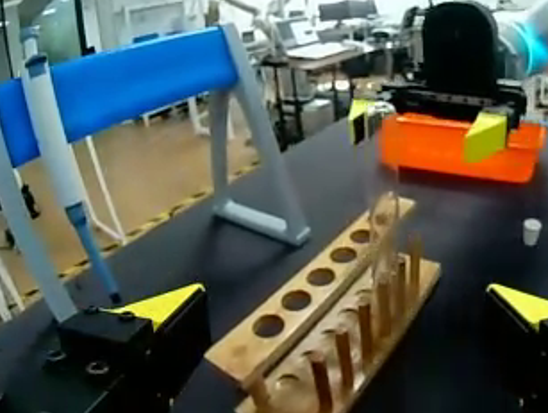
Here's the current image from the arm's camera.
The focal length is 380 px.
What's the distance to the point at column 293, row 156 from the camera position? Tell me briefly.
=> 0.726 m or so.
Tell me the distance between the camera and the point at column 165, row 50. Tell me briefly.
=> About 0.347 m.
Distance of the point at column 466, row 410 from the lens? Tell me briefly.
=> The point at column 466, row 410 sits about 0.232 m away.
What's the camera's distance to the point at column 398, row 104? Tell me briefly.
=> Roughly 0.321 m from the viewpoint.
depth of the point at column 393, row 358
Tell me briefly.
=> I'd estimate 0.297 m.
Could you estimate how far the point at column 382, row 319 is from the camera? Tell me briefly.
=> 0.296 m from the camera.
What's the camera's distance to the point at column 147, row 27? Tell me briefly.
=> 4.289 m.
